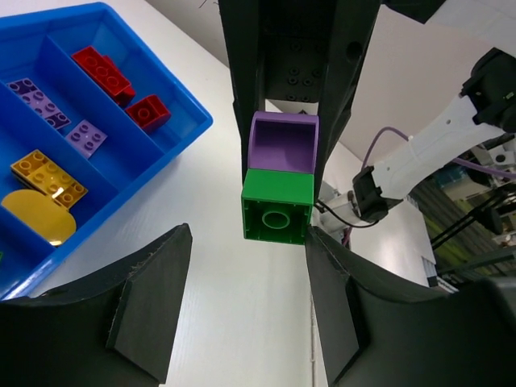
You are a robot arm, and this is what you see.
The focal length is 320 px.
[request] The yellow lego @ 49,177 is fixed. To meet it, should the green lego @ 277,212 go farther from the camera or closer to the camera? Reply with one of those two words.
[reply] farther
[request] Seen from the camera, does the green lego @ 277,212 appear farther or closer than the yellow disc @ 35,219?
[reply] closer
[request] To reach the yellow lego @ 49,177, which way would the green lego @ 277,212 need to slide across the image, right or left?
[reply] left
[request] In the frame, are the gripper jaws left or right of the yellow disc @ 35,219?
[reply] right
